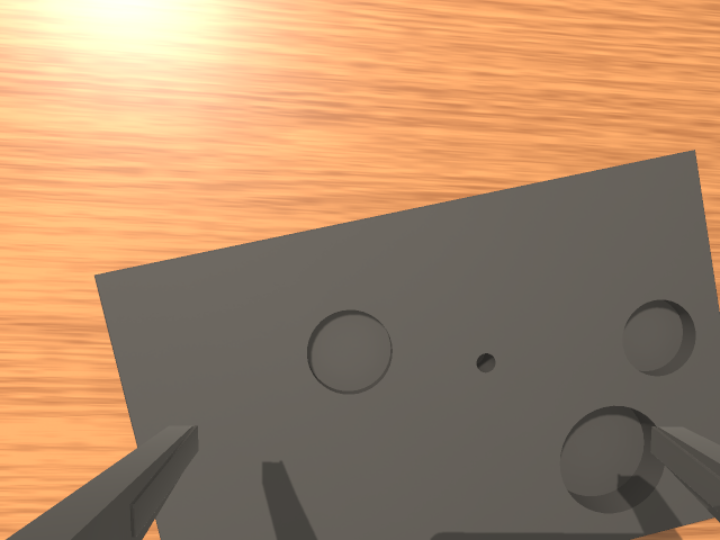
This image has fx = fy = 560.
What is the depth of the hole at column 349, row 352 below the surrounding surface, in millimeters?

3 millimeters

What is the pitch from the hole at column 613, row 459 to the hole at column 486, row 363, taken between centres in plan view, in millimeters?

51 millimeters

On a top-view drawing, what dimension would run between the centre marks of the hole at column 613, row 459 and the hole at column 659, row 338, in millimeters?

40 millimeters

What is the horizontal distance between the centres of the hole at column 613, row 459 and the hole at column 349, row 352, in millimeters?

88 millimeters

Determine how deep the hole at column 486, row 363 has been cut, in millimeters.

11 millimeters

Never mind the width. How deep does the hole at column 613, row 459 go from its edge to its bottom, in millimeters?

11 millimeters

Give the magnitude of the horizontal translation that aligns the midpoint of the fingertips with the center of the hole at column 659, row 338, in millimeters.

83 millimeters

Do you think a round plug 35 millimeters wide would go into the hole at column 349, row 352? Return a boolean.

false

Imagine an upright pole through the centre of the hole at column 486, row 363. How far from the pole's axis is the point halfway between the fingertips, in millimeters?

29 millimeters

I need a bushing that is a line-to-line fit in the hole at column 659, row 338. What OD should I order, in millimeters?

23 millimeters

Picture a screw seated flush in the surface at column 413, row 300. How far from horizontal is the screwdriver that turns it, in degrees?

90 degrees

